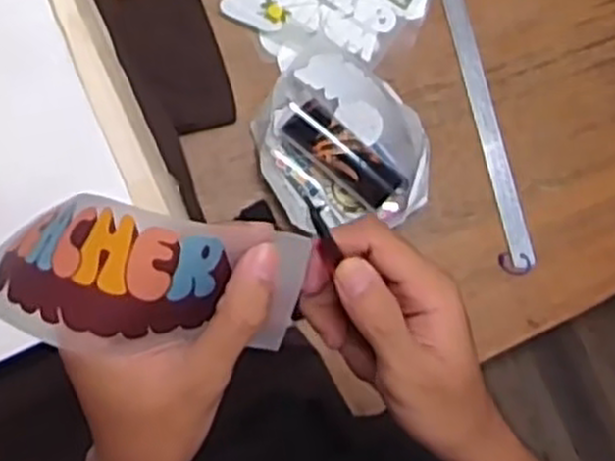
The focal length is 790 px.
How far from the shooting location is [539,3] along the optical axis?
914mm

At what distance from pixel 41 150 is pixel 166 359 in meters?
0.399

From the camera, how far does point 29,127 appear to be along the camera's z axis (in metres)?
0.663

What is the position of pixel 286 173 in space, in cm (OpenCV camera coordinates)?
(-2.2, -6.3, 84.6)

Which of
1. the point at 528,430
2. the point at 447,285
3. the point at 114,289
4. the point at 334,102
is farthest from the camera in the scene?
the point at 528,430

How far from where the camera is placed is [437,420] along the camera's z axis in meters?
0.357

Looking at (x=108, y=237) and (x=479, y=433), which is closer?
(x=108, y=237)

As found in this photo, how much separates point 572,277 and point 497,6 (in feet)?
1.067

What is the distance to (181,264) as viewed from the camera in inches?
12.17

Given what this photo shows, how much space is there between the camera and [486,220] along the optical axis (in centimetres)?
86.9

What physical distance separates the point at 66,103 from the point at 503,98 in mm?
494

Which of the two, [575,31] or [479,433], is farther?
[575,31]

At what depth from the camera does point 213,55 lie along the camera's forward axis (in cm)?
86.5

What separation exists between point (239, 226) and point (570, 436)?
1572 millimetres

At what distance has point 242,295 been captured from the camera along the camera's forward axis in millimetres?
318

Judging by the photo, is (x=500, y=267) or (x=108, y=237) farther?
(x=500, y=267)

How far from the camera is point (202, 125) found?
2.799 feet

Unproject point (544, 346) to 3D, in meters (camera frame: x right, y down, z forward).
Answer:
(0.508, 0.246, 1.700)

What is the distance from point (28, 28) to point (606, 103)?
64.3 centimetres

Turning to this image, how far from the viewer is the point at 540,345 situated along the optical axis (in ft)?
5.589

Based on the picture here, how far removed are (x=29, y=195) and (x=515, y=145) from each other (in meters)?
0.533

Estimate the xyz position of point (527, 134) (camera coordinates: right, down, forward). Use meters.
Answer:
(0.253, -0.111, 0.899)

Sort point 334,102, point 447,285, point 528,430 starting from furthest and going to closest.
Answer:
point 528,430 > point 334,102 > point 447,285
